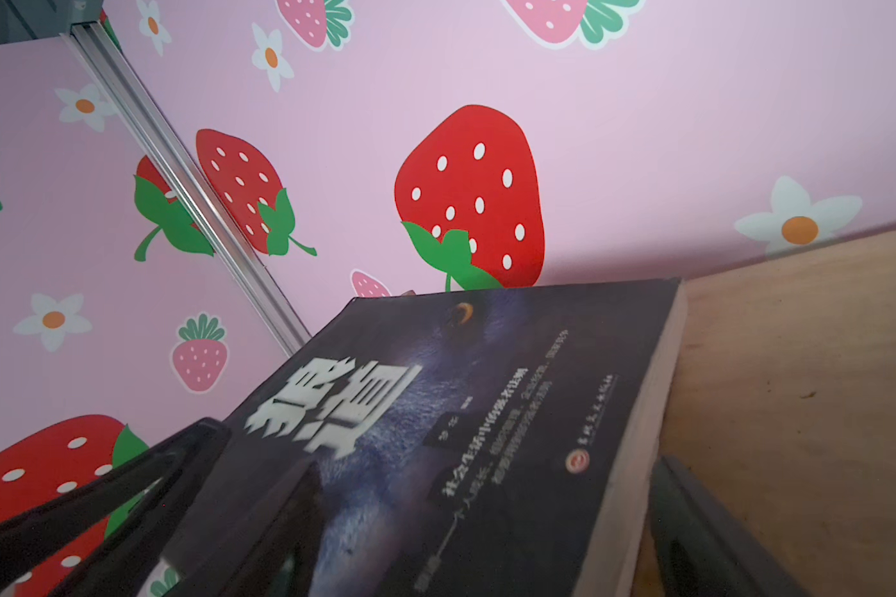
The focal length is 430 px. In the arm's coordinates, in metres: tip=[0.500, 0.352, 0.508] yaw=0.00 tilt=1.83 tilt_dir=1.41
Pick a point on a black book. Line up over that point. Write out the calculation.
Black book: pixel (474, 410)
Spot straight below the gripper: (553, 595)
Offset right in the picture: about -0.014 m
Offset up in the picture: about 0.066 m
Picture right, in the arm's axes = (cos(yaw), sin(yaw)) = (cos(0.00), sin(0.00)) = (1.000, 0.000)
Picture up, in the arm's axes = (-sin(yaw), cos(yaw)) = (0.000, 1.000)
Move = offset right * picture right + offset up * picture up = -0.014 * (1.000, 0.000) + 0.066 * (0.000, 1.000) = (-0.014, 0.066) m
Target = tip + move = (0.500, 0.352) + (-0.014, 0.066) = (0.486, 0.418) m
Distance to move = sqrt((-0.014)^2 + 0.066^2) = 0.067 m
Lined up before the move (within 0.02 m)? 0.067 >= 0.02, so no
